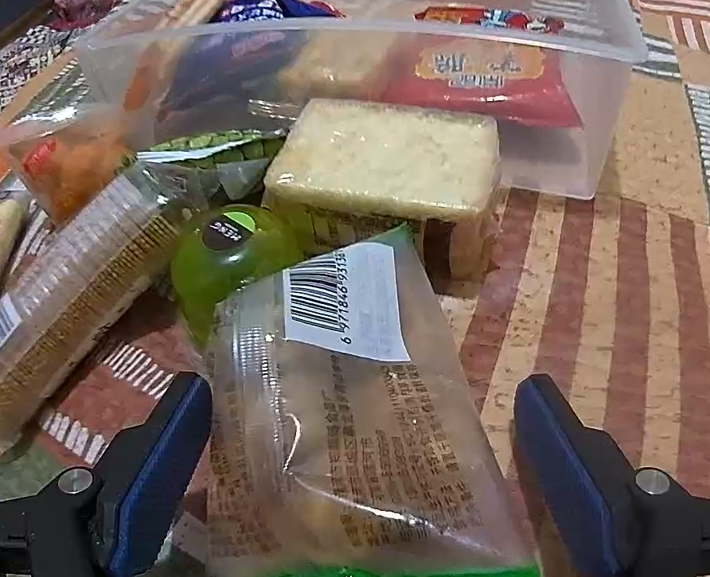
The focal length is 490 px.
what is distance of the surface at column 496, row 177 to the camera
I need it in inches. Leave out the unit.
6.1
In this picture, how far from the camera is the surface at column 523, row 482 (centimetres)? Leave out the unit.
11.5
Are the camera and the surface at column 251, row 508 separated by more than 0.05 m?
yes
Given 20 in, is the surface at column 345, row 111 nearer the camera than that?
yes
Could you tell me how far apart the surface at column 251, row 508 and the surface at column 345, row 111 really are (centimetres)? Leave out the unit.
13.9
